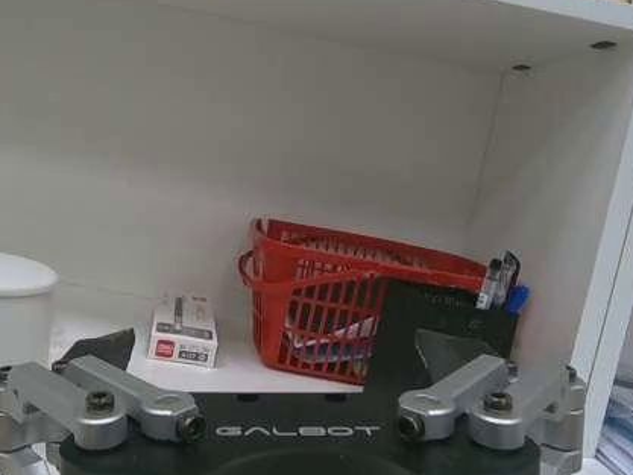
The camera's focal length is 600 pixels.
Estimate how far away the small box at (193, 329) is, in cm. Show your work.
True size: about 5.6 cm
Edge pixels: (153, 324), (216, 333)
Apparent size = sqrt((216 - 153)^2 + (333 - 324)^2) = 64 px
Depth = focal length * true size / apparent size = 600 * 5.6 / 64 = 52.5 cm
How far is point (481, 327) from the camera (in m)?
0.420
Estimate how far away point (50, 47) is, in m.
0.652
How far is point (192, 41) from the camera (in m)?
0.656
